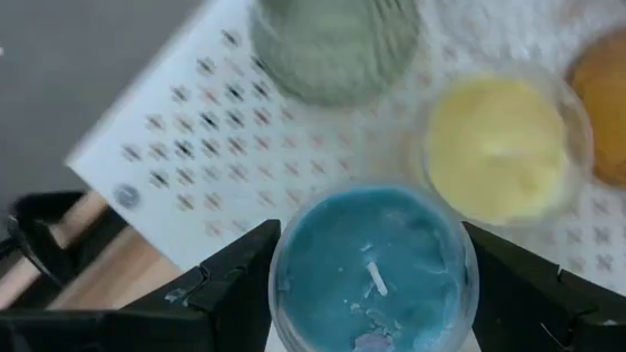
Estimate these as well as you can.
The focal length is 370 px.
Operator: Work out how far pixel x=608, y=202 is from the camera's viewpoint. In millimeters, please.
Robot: Approximately 138 millimetres
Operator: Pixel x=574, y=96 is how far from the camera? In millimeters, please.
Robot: Approximately 138 millimetres
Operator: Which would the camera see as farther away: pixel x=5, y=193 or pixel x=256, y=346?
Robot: Pixel x=5, y=193
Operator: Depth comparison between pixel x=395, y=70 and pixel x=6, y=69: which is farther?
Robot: Pixel x=6, y=69
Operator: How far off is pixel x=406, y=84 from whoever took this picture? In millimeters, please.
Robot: Approximately 147 millimetres
